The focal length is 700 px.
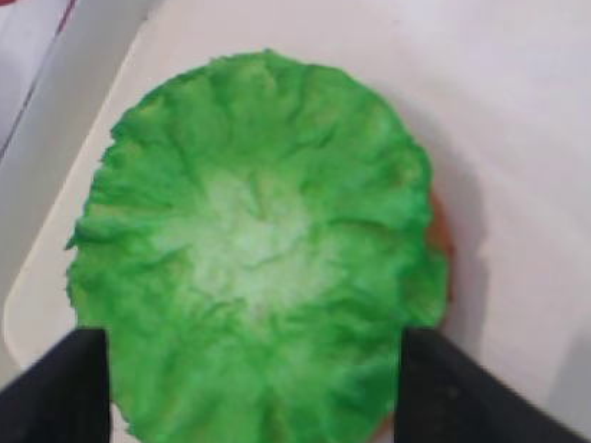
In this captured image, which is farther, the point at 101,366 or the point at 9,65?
the point at 9,65

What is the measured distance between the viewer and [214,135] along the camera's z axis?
0.177 meters

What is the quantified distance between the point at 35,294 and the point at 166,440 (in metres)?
0.119

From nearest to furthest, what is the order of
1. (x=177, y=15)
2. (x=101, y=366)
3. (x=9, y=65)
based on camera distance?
(x=101, y=366) → (x=177, y=15) → (x=9, y=65)

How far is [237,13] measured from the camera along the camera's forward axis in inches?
9.11

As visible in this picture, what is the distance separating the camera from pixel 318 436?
0.554 ft

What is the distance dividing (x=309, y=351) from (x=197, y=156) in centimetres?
5.7

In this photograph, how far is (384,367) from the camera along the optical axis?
0.164 m

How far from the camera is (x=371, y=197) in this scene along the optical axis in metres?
0.167

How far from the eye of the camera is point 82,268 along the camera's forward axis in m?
0.186

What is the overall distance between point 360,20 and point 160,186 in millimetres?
80

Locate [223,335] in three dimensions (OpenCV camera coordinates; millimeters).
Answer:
(-18, 28, 172)

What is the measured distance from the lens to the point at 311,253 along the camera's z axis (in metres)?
0.168

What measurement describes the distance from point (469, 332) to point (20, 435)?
0.443ft

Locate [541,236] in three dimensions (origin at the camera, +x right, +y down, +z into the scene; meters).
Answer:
(0.063, 0.004, 0.184)

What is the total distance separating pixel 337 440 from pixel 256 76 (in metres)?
0.091

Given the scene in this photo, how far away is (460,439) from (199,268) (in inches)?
3.79

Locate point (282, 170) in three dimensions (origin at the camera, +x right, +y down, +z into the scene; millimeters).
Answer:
(-3, -13, 172)

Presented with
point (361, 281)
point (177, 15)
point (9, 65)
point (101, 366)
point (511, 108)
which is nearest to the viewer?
point (101, 366)

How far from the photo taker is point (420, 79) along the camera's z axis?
0.202 metres

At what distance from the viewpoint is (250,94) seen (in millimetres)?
176

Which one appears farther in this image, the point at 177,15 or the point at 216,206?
the point at 177,15

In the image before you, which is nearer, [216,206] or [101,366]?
[101,366]
